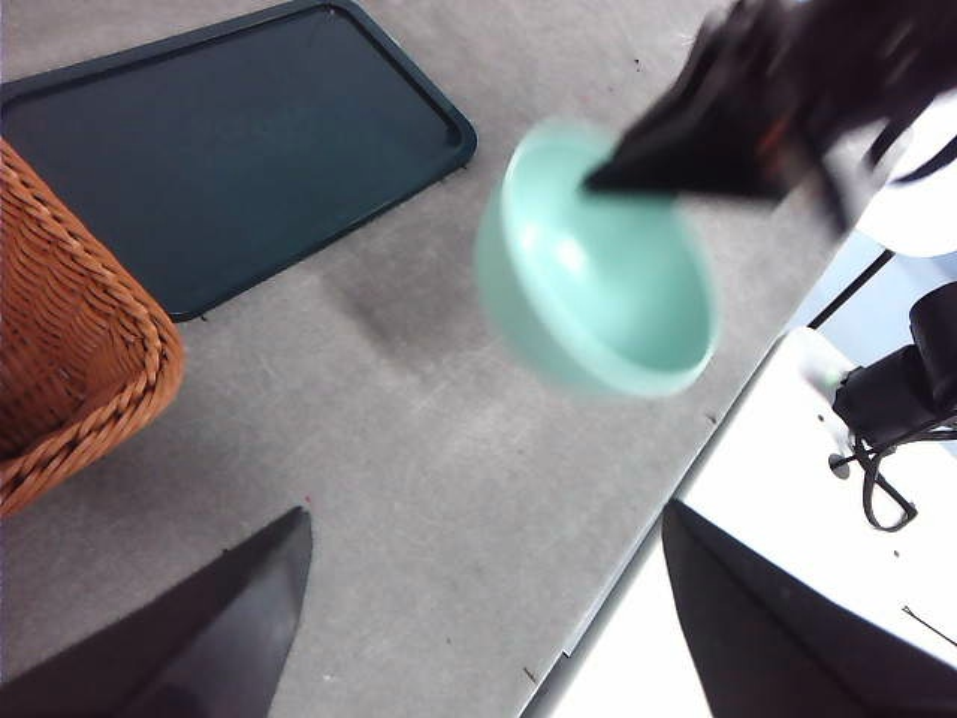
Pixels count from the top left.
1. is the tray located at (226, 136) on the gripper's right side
no
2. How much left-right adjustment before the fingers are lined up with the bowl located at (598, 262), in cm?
6 centimetres to the right, roughly.
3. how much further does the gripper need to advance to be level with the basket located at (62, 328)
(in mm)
About 179 millimetres.
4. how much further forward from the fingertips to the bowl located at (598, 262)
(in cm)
25 centimetres ahead.
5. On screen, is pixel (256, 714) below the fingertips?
Yes.
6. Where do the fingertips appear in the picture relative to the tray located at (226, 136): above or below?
In the picture, the fingertips are below the tray located at (226, 136).
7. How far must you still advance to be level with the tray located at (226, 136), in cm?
Close to 32 centimetres.
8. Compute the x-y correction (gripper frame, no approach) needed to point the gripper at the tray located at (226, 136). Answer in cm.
To center the tray located at (226, 136) on the tool axis, the gripper moves 16 centimetres to the left and 5 centimetres up.
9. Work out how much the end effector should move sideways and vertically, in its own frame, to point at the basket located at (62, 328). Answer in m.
It's 0.19 metres to the left and 0.02 metres down in the gripper's frame.
